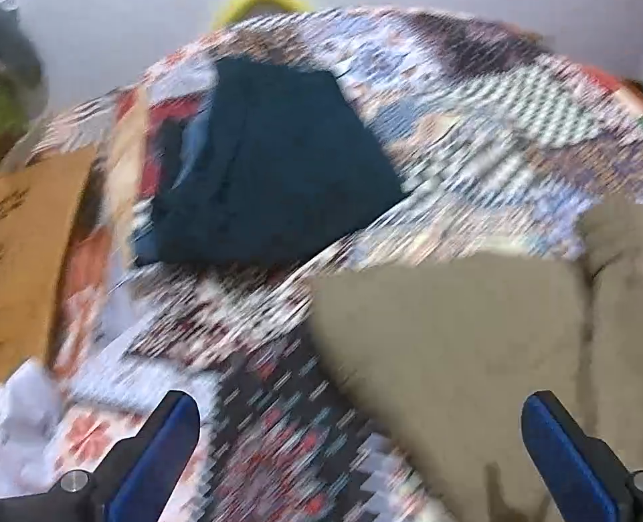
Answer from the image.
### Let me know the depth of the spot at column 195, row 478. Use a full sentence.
The camera sees the spot at column 195, row 478 at a depth of 9.8 in.

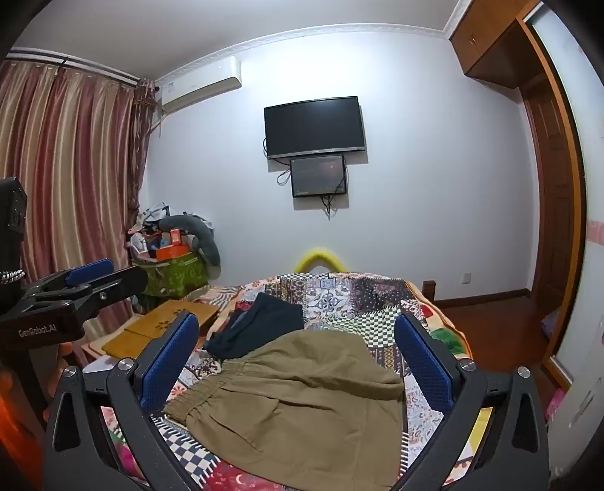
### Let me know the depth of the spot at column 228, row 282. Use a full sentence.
The camera sees the spot at column 228, row 282 at a depth of 80.0 in.

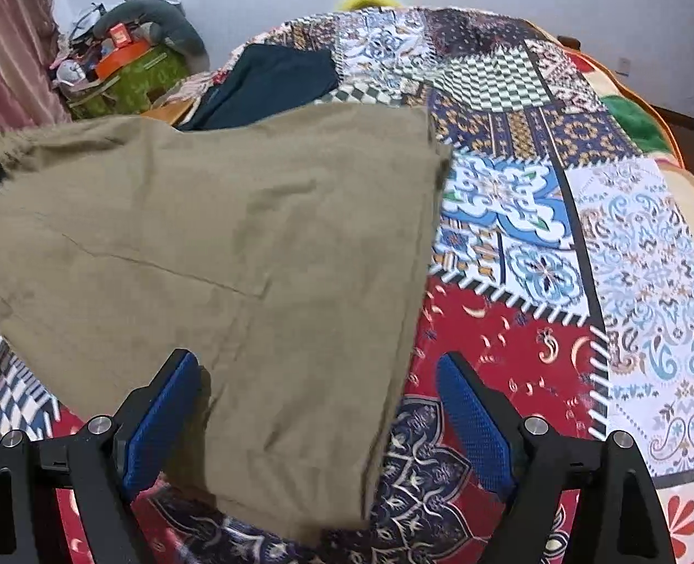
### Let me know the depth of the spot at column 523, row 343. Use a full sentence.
The camera sees the spot at column 523, row 343 at a depth of 6.5 in.

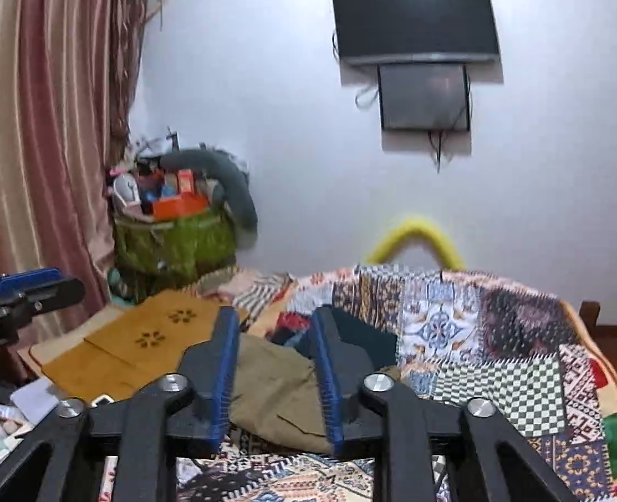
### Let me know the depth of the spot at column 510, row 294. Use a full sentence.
The camera sees the spot at column 510, row 294 at a depth of 29.8 in.

